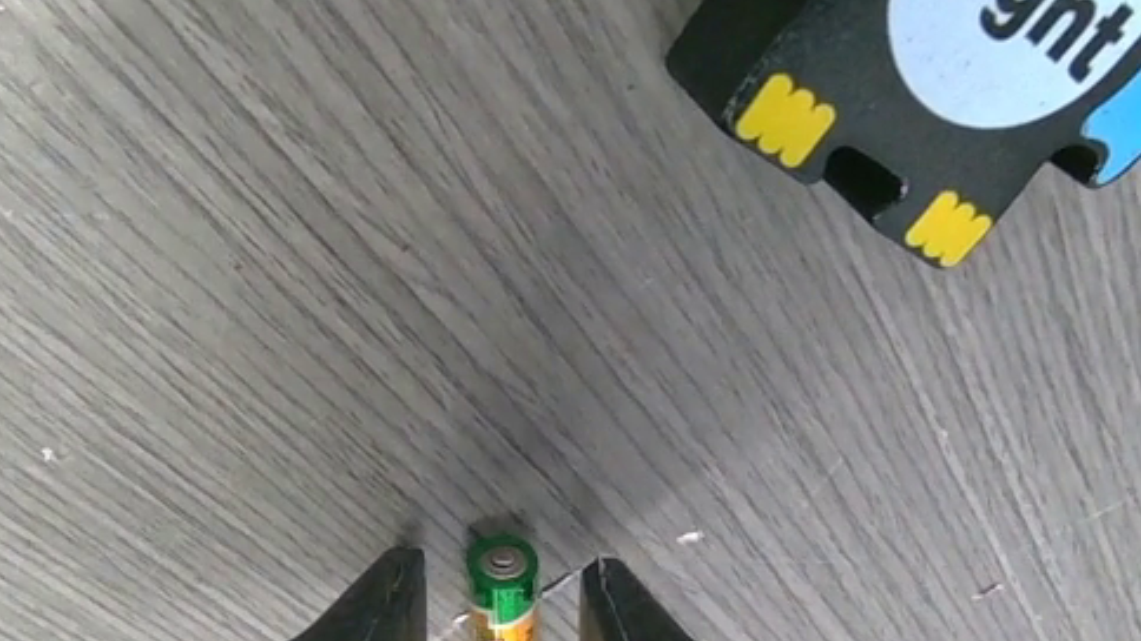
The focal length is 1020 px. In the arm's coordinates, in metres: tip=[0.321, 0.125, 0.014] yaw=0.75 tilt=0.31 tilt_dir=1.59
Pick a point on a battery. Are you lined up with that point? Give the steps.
Battery: pixel (503, 562)
Going straight down, the gripper lands at: (498, 569)
Error right in the picture ≈ 0.001 m
Error up in the picture ≈ 0.002 m
Picture right, in the arm's axes = (cos(yaw), sin(yaw)) = (cos(0.75), sin(0.75)) = (0.732, 0.682)
Picture up, in the arm's axes = (-sin(yaw), cos(yaw)) = (-0.682, 0.732)
Move = error right * picture right + error up * picture up = 0.001 * (0.732, 0.682) + 0.002 * (-0.682, 0.732) = (-0.001, 0.002) m
Goal = tip + move = (0.321, 0.125) + (-0.001, 0.002) = (0.320, 0.127) m
Distance to move = sqrt((-0.001)^2 + 0.002^2) = 0.002 m
Lined up (within 0.02 m)? 0.002 < 0.02, so yes
